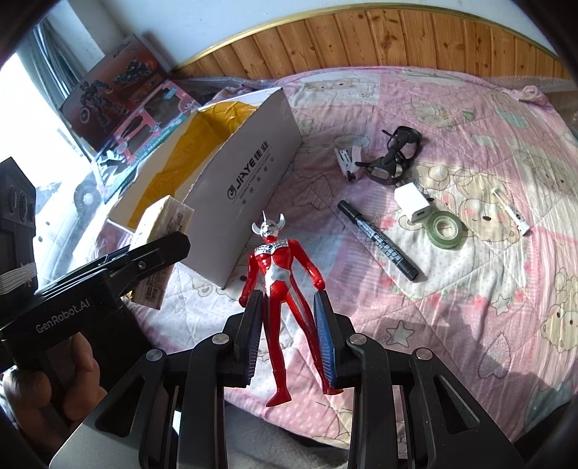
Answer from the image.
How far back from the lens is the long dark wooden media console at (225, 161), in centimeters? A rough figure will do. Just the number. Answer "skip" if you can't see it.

skip

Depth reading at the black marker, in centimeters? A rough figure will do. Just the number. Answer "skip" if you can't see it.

24

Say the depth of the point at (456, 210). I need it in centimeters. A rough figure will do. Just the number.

23

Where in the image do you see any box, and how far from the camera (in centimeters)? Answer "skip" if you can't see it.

(249, 191), 30 centimeters

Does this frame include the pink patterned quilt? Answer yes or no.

Yes

